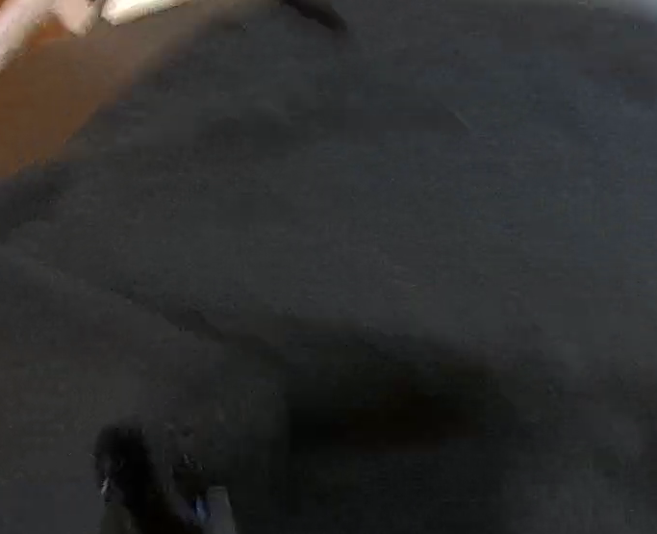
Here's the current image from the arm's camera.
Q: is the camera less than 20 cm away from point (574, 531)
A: yep
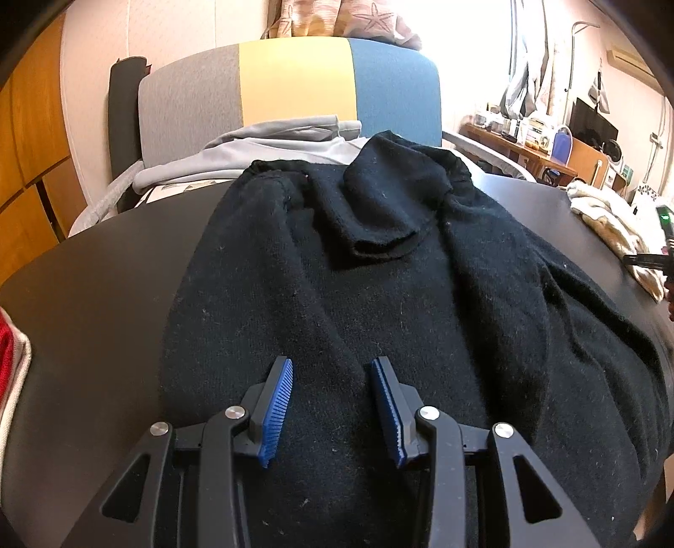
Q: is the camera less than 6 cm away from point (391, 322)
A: nope
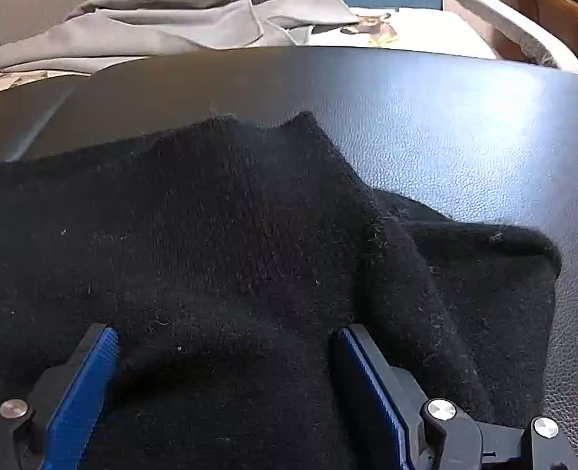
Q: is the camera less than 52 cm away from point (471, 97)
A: yep
